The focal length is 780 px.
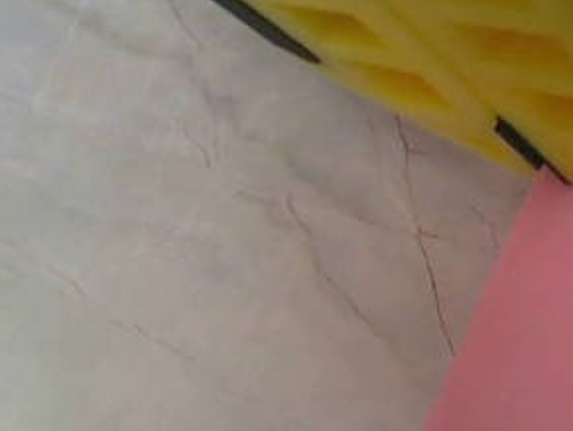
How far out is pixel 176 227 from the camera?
0.12 meters

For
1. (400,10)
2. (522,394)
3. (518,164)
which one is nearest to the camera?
(400,10)

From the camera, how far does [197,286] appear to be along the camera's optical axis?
0.387 ft

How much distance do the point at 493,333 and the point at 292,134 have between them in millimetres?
46

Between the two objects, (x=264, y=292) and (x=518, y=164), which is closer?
(x=518, y=164)

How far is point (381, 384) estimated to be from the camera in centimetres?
11.4

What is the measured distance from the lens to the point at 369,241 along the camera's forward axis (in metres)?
0.12

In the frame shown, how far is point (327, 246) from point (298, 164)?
0.01 meters

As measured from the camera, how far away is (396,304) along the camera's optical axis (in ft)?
0.39

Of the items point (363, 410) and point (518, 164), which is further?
point (363, 410)

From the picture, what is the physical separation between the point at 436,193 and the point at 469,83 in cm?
6.0

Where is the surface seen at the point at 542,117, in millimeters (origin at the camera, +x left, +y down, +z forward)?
(-23, -9, 67)

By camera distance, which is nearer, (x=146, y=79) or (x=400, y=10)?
(x=400, y=10)

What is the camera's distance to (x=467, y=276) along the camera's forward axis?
0.12 m

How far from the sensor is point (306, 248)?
0.12 metres

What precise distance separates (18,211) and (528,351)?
7.9 cm

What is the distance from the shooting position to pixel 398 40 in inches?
2.55

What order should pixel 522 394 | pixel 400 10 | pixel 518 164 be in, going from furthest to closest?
pixel 522 394, pixel 518 164, pixel 400 10

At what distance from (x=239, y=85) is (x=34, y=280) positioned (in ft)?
0.15

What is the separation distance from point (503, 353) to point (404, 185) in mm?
32

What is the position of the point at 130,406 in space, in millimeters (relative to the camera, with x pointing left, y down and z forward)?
(22, 27, 111)

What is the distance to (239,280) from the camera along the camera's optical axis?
119mm

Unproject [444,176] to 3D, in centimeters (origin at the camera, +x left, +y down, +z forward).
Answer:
(-2.6, -0.7, 12.8)
